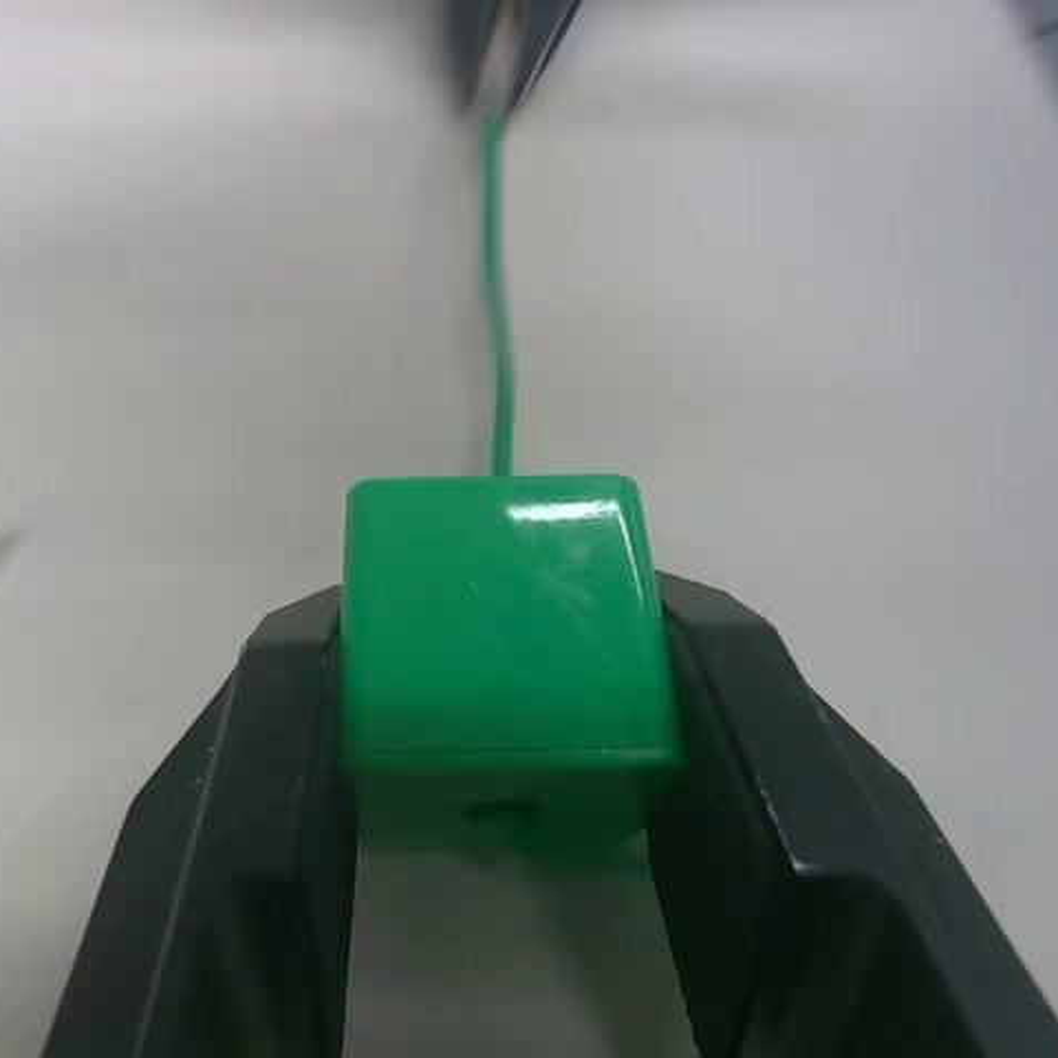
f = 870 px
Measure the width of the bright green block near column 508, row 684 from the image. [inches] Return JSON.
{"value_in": 1.0}
